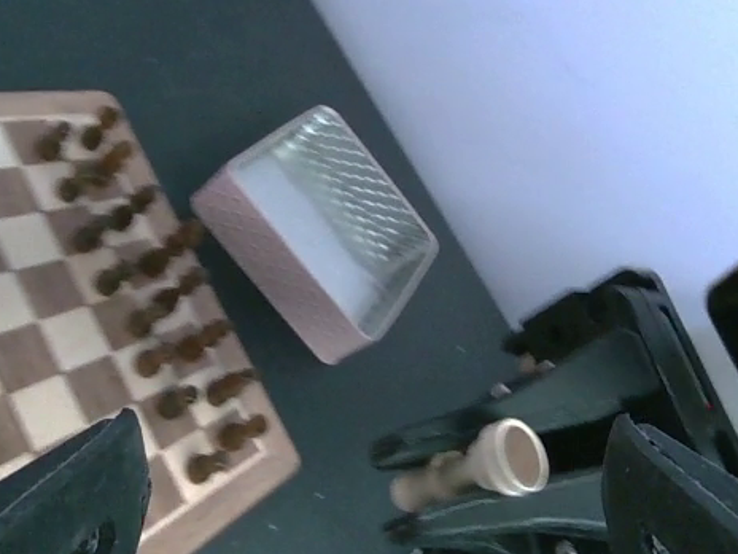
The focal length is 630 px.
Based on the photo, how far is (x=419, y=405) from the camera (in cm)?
55.8

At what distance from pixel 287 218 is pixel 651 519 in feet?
1.58

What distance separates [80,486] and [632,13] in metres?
0.69

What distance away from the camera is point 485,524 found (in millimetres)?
143

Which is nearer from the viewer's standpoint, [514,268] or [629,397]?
[629,397]

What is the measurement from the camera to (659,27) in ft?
2.00

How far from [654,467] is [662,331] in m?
0.12

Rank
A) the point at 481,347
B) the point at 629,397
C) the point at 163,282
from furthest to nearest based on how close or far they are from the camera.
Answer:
the point at 481,347 > the point at 163,282 > the point at 629,397

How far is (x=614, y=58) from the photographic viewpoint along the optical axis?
2.097 ft

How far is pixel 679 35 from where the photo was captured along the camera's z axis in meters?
0.60

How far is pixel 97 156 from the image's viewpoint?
39.9 cm

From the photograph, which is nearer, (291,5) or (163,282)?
(163,282)

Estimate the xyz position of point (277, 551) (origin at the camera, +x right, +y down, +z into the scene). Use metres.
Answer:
(-0.057, 0.171, 0.399)

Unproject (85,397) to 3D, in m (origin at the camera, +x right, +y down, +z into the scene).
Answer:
(-0.149, 0.063, 0.330)

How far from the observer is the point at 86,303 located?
352 millimetres

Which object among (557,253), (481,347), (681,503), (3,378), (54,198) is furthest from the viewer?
(557,253)

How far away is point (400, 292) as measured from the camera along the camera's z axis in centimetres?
54.5

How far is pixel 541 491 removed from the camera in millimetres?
148

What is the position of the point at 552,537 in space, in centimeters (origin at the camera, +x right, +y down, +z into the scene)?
(5.2, 7.3, 17.8)

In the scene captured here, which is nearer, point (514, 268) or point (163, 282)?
point (163, 282)

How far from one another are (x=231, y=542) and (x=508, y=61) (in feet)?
1.86

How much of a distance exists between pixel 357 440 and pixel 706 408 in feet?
1.11

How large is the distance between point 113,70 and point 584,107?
0.48 metres
